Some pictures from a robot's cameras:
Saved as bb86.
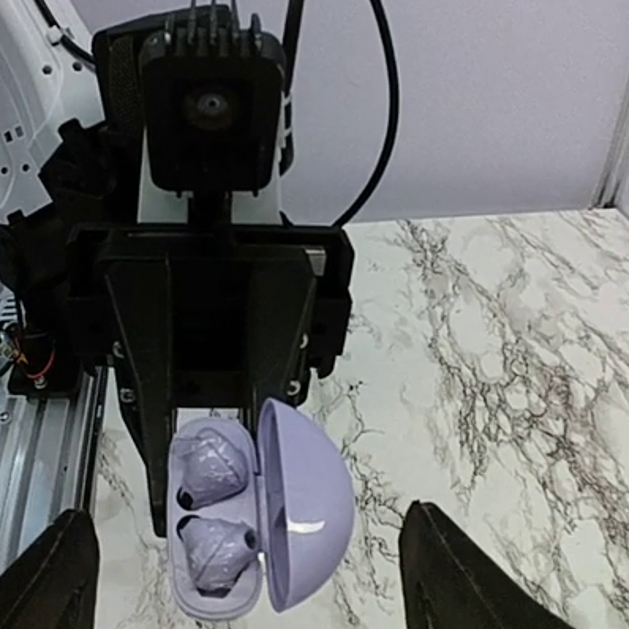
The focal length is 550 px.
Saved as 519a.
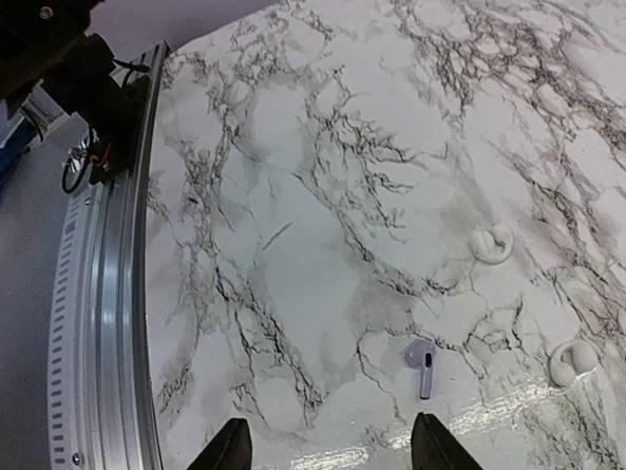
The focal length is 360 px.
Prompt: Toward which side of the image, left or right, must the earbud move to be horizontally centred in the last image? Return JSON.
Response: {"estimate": "left"}

